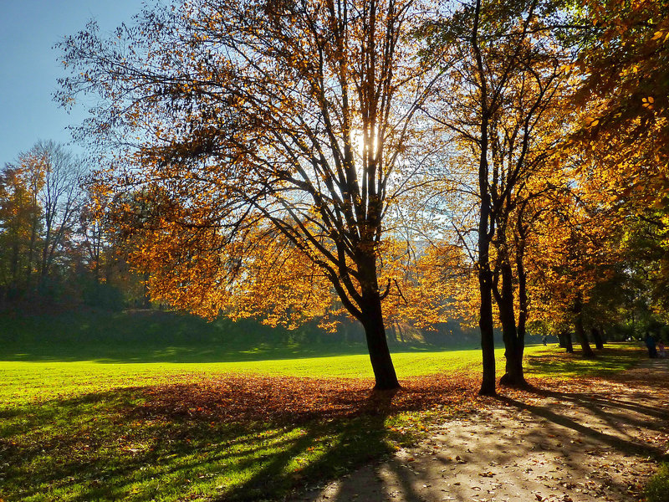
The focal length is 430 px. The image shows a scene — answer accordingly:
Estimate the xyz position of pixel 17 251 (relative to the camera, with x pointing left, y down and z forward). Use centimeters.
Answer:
(3673, 5, 5009)

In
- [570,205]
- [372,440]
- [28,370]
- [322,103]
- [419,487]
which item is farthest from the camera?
[28,370]

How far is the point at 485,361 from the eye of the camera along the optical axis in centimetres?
1284

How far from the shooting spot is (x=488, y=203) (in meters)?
12.2

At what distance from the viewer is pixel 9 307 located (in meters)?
47.3

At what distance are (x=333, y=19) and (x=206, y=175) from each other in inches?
219

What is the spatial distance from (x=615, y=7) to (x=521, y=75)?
8033mm

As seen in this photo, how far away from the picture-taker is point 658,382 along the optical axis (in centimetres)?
1652

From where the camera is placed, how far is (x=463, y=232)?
1526cm

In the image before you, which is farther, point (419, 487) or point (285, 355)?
point (285, 355)

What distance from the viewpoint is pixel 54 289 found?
50.6 m

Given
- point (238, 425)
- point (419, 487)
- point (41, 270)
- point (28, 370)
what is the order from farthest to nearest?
point (41, 270) → point (28, 370) → point (238, 425) → point (419, 487)

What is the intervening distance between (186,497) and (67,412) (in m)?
6.69

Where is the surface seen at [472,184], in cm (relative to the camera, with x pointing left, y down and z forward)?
(-532, -255, 1662)

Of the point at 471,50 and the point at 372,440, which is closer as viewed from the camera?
the point at 372,440

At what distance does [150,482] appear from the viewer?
596 cm

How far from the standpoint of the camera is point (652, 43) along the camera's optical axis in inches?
194

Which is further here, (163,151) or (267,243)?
(267,243)

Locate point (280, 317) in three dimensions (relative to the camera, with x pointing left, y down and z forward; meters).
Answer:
(2.21, 2.72, 17.70)

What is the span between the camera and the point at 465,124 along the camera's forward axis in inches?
508

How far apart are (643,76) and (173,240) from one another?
10.7m

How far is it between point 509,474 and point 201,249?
30.7ft

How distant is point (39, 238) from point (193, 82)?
52803 millimetres
